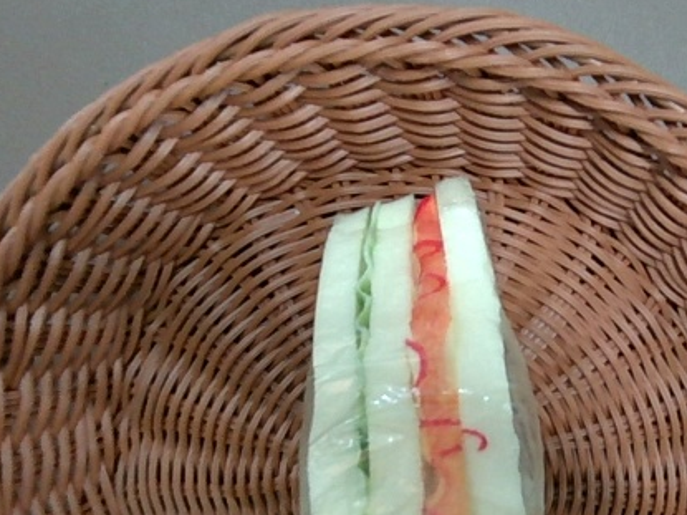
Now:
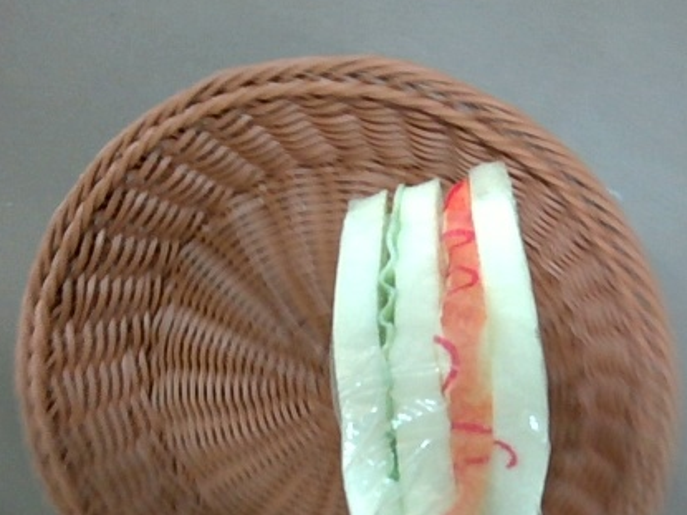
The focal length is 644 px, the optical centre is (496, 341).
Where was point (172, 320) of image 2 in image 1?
[155, 372]
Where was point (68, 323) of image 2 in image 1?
out of view
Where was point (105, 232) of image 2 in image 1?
[65, 245]
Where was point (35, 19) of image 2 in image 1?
out of view
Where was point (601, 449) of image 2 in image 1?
out of view
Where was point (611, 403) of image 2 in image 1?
out of view
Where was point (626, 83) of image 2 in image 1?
out of view
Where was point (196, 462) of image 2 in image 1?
out of view
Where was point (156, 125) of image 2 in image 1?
[158, 89]
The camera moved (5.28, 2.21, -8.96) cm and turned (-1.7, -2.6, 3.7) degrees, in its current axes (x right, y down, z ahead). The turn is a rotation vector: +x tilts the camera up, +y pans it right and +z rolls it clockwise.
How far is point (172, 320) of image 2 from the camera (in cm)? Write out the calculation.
Same point in image 1: (155, 372)
Lens distortion: small
Without the rotation = (155, 372) rotated by (1.7, 2.6, -3.7) degrees = (194, 373)
Shift in y = 373 - 320 = 53 px
Pixels from centre = 373 - 341 = 32 px
Depth = (focal length × move down - pixels from centre × move ahead) / shift = (644 × 2.21 - 32 × (-8.96)) / 53 = (1423.24 - (-286.72)) / 53 = 1709.96 / 53 = 32.3 cm
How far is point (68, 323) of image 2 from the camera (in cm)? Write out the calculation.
Same point in image 1: out of view, so can't triangulate
Depth by eye ≈ 29.0 cm
